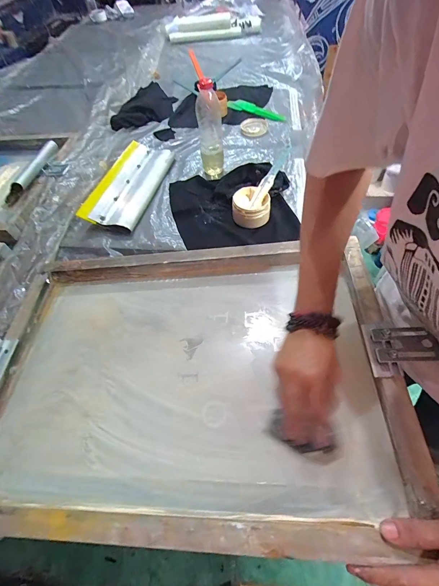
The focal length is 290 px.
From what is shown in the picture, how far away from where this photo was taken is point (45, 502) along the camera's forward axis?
1.291 ft

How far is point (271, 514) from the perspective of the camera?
35.3cm

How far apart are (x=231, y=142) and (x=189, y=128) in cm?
19.3

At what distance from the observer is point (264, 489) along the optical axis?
1.214 feet

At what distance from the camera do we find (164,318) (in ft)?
1.776

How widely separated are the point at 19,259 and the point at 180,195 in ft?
1.412

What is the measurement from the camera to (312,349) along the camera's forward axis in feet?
1.265

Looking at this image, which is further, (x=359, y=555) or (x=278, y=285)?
(x=278, y=285)

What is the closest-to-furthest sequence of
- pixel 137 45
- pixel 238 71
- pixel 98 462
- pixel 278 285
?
pixel 98 462, pixel 278 285, pixel 238 71, pixel 137 45

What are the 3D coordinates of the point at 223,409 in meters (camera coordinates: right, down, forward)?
(0.006, 0.176, 0.435)

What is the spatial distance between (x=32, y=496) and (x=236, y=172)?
2.600ft

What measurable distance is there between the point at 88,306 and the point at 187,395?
0.969 ft

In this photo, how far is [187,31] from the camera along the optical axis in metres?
1.424

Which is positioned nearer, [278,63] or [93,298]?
[93,298]

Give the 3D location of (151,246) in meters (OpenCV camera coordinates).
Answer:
(-0.166, -0.113, 0.697)

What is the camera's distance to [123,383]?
0.483m

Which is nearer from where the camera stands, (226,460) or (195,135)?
(226,460)

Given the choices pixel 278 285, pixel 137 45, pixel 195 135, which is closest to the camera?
pixel 278 285

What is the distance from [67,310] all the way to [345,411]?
543 millimetres

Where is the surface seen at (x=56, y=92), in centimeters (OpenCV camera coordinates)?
(-73.9, -90.7, 130.0)

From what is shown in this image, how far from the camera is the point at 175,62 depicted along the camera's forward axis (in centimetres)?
135.7

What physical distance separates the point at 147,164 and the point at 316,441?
33.11 inches

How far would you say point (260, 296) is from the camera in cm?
52.9
